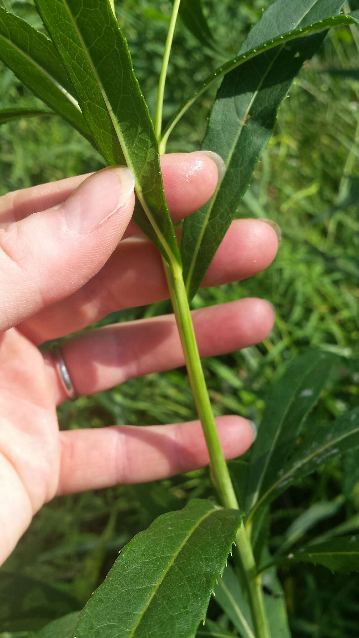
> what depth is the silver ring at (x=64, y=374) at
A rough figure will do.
10 inches, roughly.
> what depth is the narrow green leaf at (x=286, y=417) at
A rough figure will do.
9 inches, roughly.
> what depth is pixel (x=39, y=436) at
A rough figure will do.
9 inches, roughly.
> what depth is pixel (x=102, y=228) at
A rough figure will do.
7 inches, roughly.
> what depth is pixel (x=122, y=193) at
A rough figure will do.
7 inches, roughly.
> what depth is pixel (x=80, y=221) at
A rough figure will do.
7 inches, roughly.
